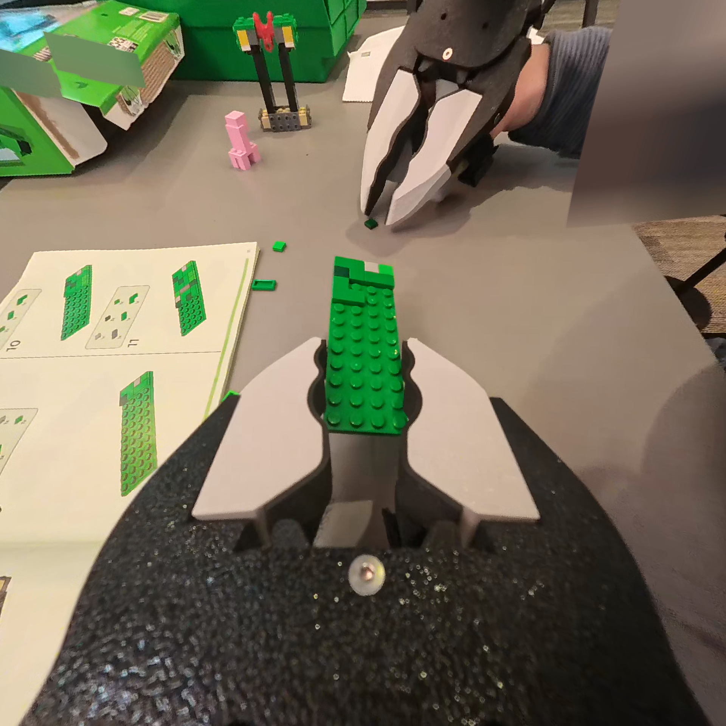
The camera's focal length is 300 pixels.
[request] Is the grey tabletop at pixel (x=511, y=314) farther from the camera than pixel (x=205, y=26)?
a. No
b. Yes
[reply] a
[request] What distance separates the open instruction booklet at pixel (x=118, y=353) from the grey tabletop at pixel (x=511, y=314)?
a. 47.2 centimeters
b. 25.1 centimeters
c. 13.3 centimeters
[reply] b
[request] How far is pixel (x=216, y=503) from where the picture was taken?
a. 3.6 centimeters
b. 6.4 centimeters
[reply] b
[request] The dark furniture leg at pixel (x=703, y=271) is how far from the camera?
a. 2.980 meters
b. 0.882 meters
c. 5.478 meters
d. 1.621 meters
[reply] b
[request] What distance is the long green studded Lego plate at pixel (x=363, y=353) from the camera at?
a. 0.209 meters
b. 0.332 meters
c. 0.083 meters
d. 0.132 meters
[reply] d
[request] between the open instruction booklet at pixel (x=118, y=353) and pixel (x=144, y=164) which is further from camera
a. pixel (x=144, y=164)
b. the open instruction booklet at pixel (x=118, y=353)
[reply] a
